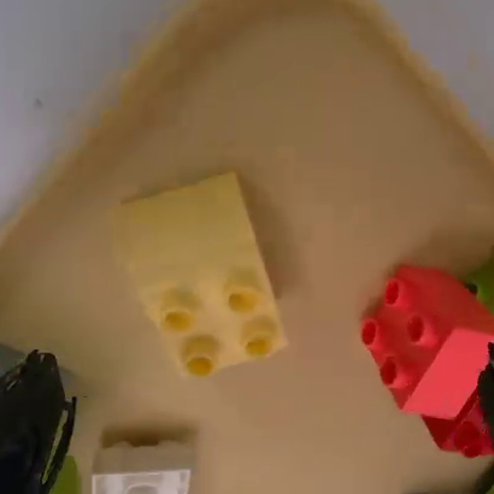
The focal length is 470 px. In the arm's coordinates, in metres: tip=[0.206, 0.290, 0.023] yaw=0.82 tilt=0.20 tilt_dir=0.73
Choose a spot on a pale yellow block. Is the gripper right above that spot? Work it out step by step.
Pale yellow block: pixel (201, 270)
Spot straight below the gripper: (247, 300)
Error right in the image ≈ -0.011 m
Error up in the image ≈ 0.007 m
Image right, in the arm's axes = (cos(yaw), sin(yaw)) = (cos(0.82), sin(0.82)) = (0.682, 0.731)
Image up, in the arm's axes = (-sin(yaw), cos(yaw)) = (-0.731, 0.682)
Move = error right × image right + error up × image up = -0.011 × (0.682, 0.731) + 0.007 × (-0.731, 0.682) = (-0.013, -0.003) m
Goal = tip + move = (0.206, 0.290) + (-0.013, -0.003) = (0.193, 0.287) m
Distance to move = √((-0.013)² + (-0.003)²) = 0.013 m
Lined up (within 0.02 m)? 0.013 < 0.02, so yes
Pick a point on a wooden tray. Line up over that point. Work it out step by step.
Wooden tray: pixel (328, 110)
Spot straight below the gripper: (247, 300)
Error right in the image ≈ 0.025 m
Error up in the image ≈ 0.040 m
Image right, in the arm's axes = (cos(yaw), sin(yaw)) = (cos(0.82), sin(0.82)) = (0.682, 0.731)
Image up, in the arm's axes = (-sin(yaw), cos(yaw)) = (-0.731, 0.682)
Move = error right × image right + error up × image up = 0.025 × (0.682, 0.731) + 0.040 × (-0.731, 0.682) = (-0.012, 0.046) m
Goal = tip + move = (0.206, 0.290) + (-0.012, 0.046) = (0.194, 0.336) m
Distance to move = √((-0.012)² + 0.046²) = 0.048 m
Lined up before the move (within 0.02 m)? 0.048 ≥ 0.02, so no
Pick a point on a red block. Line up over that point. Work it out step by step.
Red block: pixel (430, 337)
Spot straight below the gripper: (247, 300)
Error right in the image ≈ 0.048 m
Error up in the image ≈ -0.014 m
Image right, in the arm's axes = (cos(yaw), sin(yaw)) = (cos(0.82), sin(0.82)) = (0.682, 0.731)
Image up, in the arm's axes = (-sin(yaw), cos(yaw)) = (-0.731, 0.682)
Move = error right × image right + error up × image up = 0.048 × (0.682, 0.731) + (-0.014) × (-0.731, 0.682) = (0.043, 0.026) m
Goal = tip + move = (0.206, 0.290) + (0.043, 0.026) = (0.249, 0.316) m
Distance to move = √(0.043² + 0.026²) = 0.050 m
Lined up before the move (within 0.02 m)? 0.050 ≥ 0.02, so no
